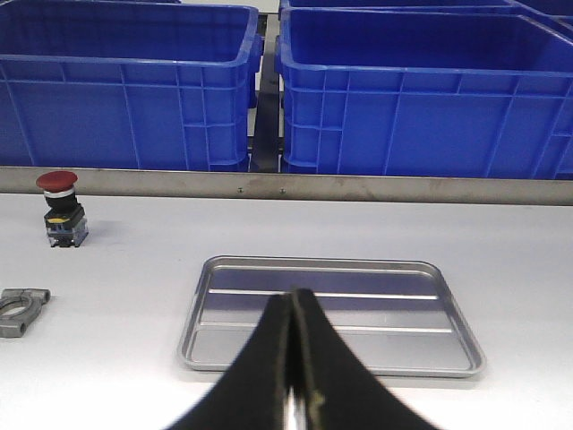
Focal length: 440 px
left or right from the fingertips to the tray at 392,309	Right
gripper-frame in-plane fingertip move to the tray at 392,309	0.094 m to the right, 0.158 m down
